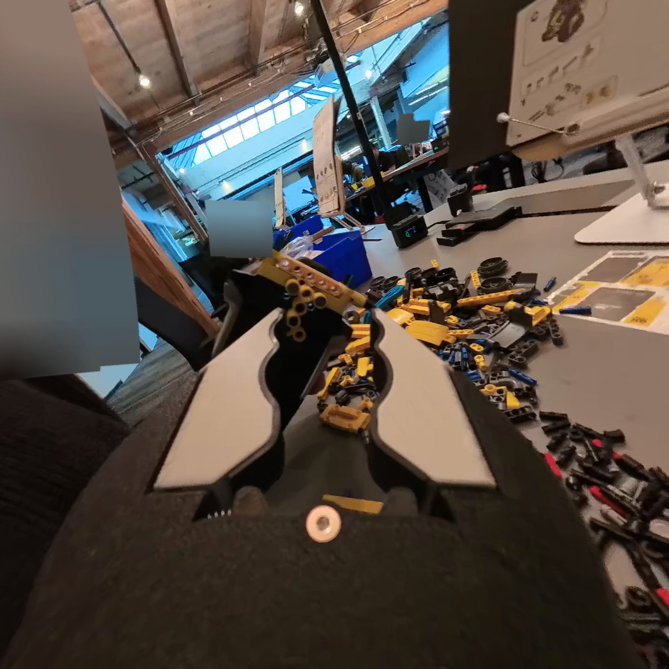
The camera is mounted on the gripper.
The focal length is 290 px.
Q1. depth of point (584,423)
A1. 0.195 m.

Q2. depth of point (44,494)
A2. 0.171 m.

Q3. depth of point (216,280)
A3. 2.294 m.

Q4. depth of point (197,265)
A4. 2.367 m.

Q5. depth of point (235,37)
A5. 4.575 m.

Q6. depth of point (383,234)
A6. 1.192 m.

